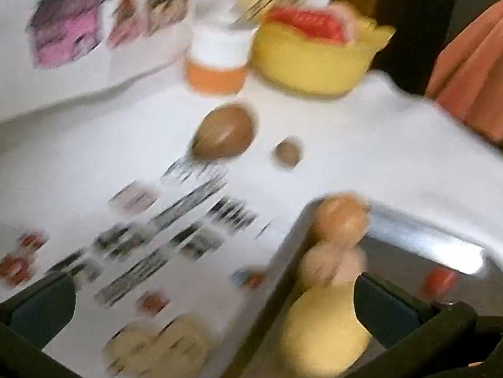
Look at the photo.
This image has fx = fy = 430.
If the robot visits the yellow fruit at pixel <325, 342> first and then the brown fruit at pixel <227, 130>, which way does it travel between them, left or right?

Left

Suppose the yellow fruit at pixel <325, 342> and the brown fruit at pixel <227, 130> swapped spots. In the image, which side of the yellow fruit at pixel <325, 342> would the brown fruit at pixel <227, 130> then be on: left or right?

Right

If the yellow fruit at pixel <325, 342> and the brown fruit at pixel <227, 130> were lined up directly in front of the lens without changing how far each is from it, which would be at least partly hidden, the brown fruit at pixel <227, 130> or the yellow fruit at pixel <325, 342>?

The brown fruit

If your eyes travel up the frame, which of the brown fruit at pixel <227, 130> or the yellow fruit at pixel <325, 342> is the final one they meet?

The brown fruit

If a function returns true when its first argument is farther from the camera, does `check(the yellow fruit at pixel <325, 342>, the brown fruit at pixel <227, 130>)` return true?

No

